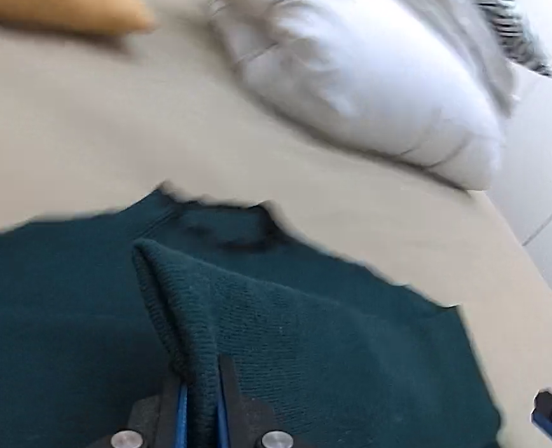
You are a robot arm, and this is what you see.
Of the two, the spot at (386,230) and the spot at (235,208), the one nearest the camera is the spot at (235,208).
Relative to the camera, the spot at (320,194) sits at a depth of 16 inches.
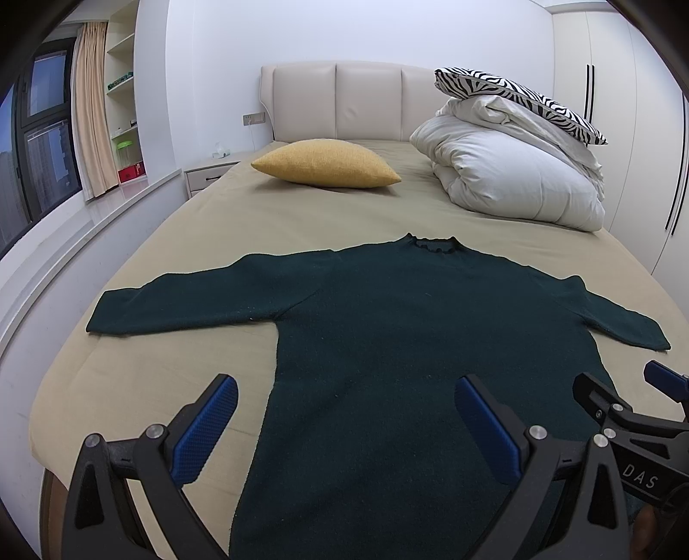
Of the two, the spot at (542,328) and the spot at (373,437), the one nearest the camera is the spot at (373,437).
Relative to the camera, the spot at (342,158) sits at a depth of 26 inches.
